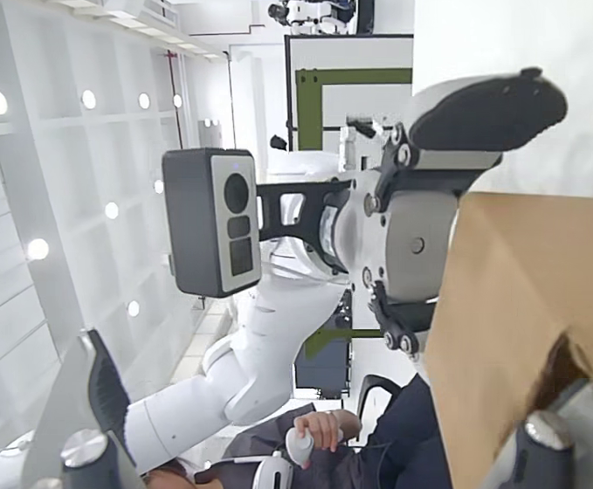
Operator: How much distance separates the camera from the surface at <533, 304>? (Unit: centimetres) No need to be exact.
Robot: 9 cm
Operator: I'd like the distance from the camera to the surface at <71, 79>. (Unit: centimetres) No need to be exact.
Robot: 569 cm
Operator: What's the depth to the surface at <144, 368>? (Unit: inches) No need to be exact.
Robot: 242 in
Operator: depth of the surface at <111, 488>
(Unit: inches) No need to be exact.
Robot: 3 in
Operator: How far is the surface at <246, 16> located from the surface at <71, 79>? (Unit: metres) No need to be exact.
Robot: 2.60 m
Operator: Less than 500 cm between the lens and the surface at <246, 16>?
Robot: No
